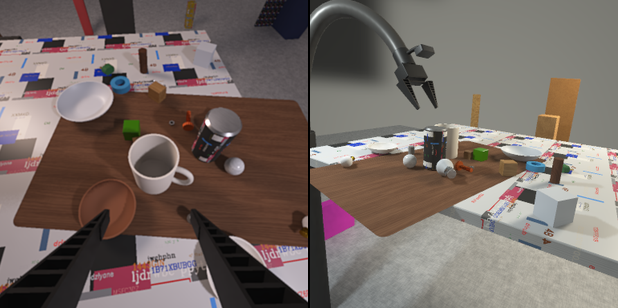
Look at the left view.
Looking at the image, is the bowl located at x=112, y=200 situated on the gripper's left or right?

left

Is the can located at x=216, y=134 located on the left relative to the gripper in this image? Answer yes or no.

no

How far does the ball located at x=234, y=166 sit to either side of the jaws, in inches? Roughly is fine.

7 in right

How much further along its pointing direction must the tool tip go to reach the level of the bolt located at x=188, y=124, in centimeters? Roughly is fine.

24 cm

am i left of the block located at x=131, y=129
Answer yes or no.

no

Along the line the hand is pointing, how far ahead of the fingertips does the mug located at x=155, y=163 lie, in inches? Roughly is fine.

8 in

